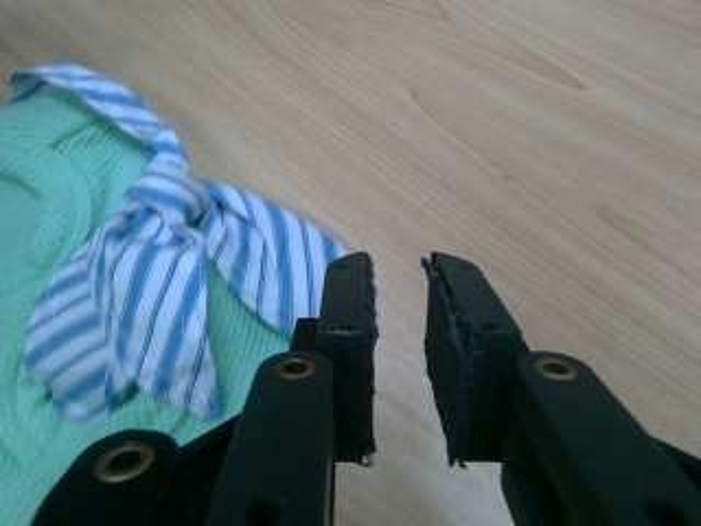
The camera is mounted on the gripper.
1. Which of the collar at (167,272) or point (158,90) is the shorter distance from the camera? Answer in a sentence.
The collar at (167,272) is in front.
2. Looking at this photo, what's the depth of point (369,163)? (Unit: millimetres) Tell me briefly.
Close to 188 millimetres.
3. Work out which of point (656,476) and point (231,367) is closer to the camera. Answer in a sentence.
The nearer one is point (656,476).
